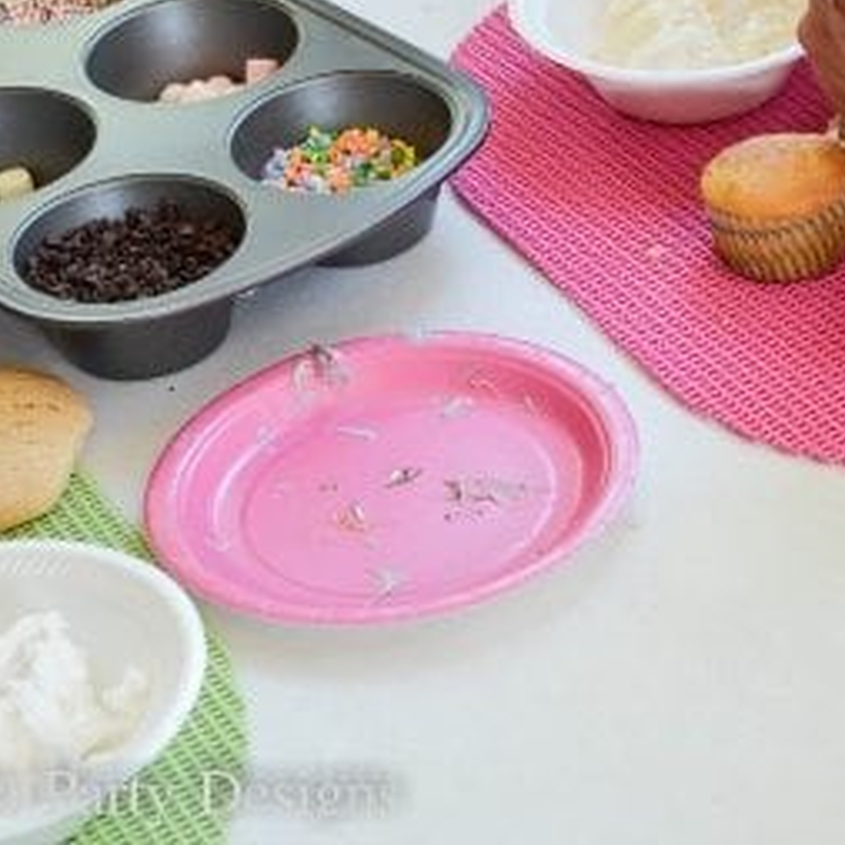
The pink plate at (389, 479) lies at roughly 1.39m from the camera.
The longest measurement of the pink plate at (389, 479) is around 0.18m.
